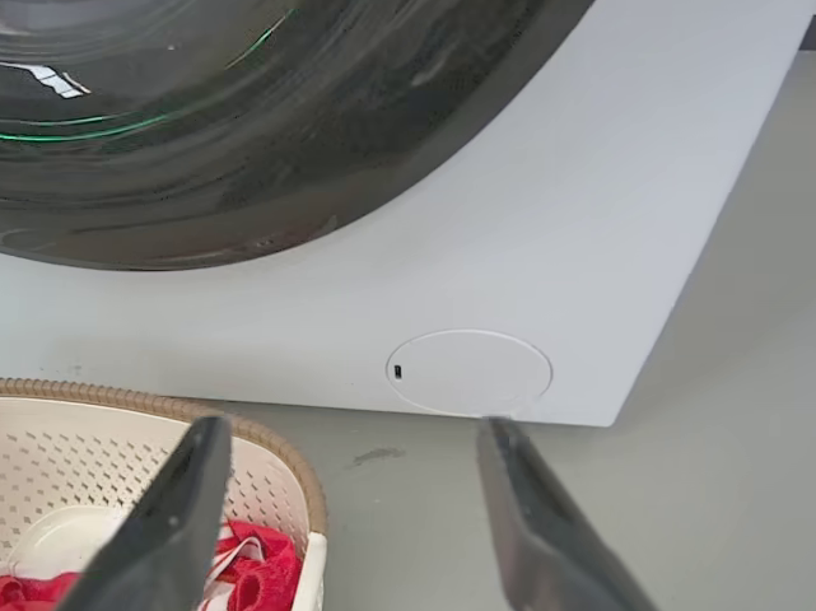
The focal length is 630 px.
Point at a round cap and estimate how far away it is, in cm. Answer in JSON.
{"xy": [469, 373], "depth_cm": 45.1}
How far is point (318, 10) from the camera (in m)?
0.232
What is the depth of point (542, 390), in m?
0.455
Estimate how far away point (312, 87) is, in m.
0.251
